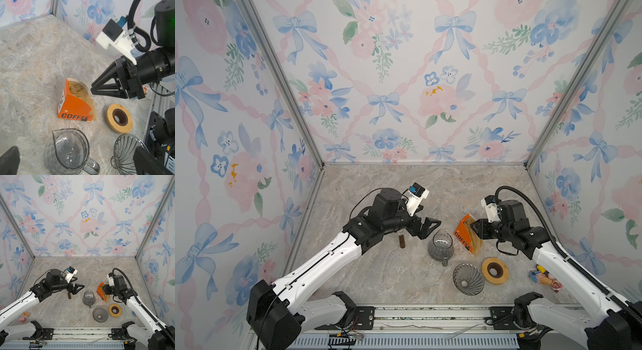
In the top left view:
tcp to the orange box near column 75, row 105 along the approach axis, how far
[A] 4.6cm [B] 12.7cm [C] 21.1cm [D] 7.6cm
C
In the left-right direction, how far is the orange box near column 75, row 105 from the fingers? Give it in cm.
Left: 0.4cm
